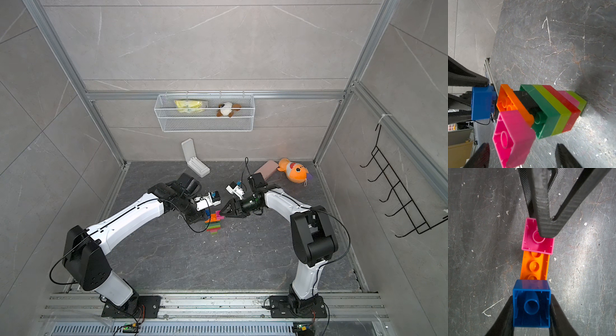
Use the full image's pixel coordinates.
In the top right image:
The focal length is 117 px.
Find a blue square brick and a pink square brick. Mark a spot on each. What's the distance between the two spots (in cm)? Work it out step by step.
Blue square brick: at (481, 103), depth: about 12.5 cm
Pink square brick: at (513, 140), depth: about 8.2 cm
Gap in the image plane: about 4.1 cm
Depth gap = 12.5 - 8.2 = 4.3 cm
Distance = sqrt(gap in the image plane^2 + depth gap^2) = sqrt(4.1^2 + 4.3^2) = 5.9 cm
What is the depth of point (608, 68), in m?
0.16
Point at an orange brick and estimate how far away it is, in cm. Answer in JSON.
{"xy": [513, 102], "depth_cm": 12.3}
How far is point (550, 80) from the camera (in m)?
0.26
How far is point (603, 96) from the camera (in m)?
0.17
